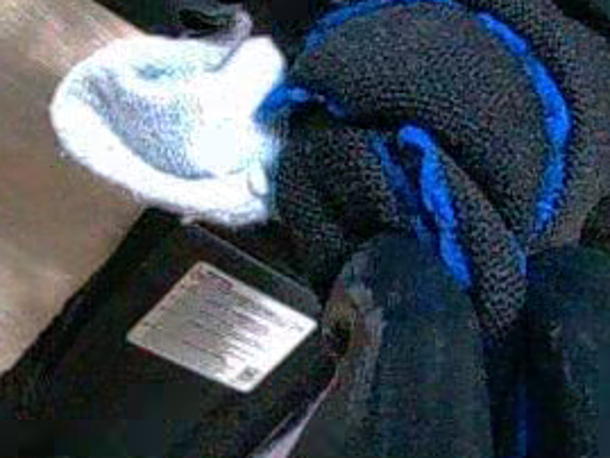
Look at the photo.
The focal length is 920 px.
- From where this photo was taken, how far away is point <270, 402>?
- 39.7 cm.
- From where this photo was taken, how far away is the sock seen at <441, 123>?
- 9.4 cm.
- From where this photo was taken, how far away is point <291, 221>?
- 10.8 cm.
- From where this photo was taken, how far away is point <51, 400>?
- 37.0 cm.
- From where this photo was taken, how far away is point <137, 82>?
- 11.7 cm.
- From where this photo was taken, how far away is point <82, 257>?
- 33.1 cm.
